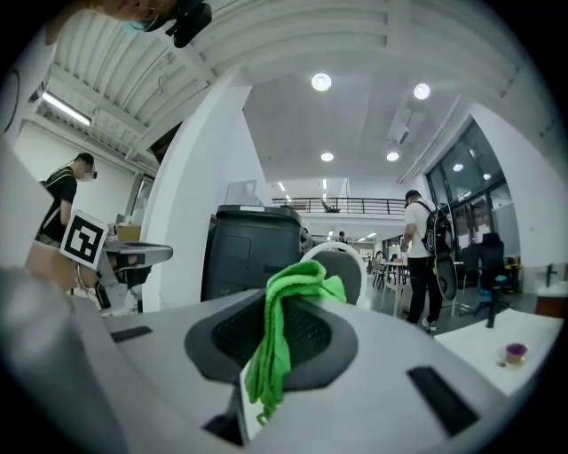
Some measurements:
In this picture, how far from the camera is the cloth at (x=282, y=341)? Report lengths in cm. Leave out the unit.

9.3

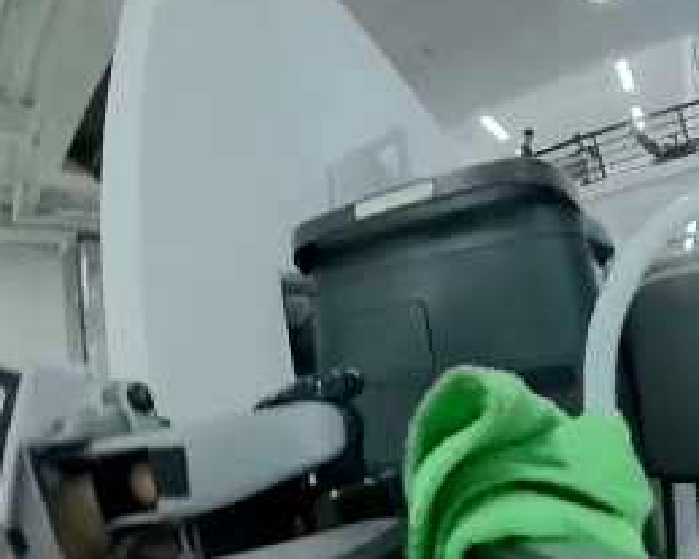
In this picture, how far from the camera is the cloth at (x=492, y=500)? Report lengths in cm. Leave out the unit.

8.3

